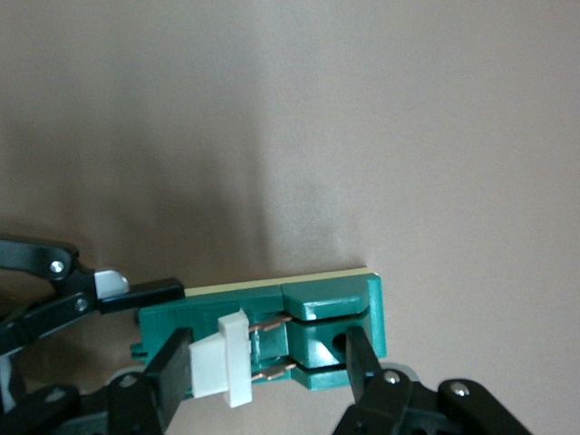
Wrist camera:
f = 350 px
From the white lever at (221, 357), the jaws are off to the right as seen in the photo.
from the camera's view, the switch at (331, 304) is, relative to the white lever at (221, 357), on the right.
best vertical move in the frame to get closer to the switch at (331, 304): up
